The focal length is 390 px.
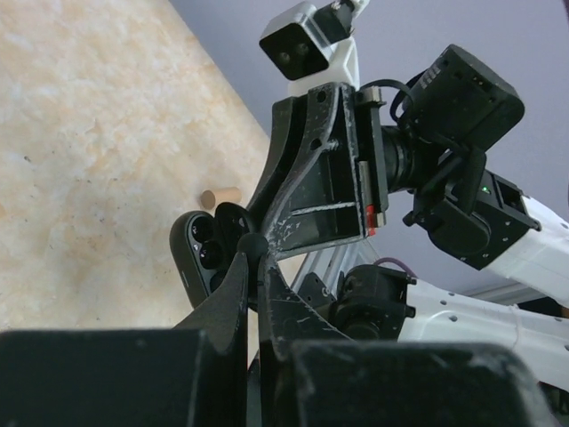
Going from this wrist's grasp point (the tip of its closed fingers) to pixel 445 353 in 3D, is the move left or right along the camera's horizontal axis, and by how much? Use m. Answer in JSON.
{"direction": "right", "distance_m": 0.025}

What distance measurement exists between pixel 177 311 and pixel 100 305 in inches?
3.11

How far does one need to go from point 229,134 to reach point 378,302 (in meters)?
0.321

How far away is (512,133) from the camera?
58.3 cm

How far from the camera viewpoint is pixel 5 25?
0.356 m

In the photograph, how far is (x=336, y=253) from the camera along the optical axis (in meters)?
0.665

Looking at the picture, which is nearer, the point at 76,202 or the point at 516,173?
the point at 76,202

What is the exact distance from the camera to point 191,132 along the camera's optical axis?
1.665ft

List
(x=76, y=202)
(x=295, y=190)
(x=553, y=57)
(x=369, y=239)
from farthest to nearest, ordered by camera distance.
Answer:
(x=369, y=239) → (x=553, y=57) → (x=76, y=202) → (x=295, y=190)

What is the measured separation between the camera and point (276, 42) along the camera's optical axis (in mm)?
265

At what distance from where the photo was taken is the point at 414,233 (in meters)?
0.731

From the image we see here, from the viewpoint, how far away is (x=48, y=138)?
0.345 meters

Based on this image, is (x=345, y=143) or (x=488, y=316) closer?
(x=345, y=143)

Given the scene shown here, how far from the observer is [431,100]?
0.285m

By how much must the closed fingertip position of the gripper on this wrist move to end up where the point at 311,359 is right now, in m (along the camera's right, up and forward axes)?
(0.014, 0.005, -0.110)

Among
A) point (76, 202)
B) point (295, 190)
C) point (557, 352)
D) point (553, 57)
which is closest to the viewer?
point (295, 190)

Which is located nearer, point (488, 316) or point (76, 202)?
point (76, 202)

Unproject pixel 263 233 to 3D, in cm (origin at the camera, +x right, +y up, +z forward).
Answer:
(-1.1, -1.1, 20.5)

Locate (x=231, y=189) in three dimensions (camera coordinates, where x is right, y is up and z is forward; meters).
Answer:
(-0.068, 0.031, 0.489)

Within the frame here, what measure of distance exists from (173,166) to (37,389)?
0.448 metres

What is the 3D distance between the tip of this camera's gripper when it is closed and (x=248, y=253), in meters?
0.006

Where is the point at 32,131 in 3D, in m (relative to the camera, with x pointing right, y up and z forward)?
(-0.232, 0.076, 0.335)

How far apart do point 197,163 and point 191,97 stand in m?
0.113

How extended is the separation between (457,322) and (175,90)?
0.443 metres

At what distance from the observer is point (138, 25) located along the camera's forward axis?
0.512 m

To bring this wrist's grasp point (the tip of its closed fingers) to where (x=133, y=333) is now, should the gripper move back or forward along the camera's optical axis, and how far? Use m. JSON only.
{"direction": "back", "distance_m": 0.116}

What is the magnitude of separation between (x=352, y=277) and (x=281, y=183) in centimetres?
23.4
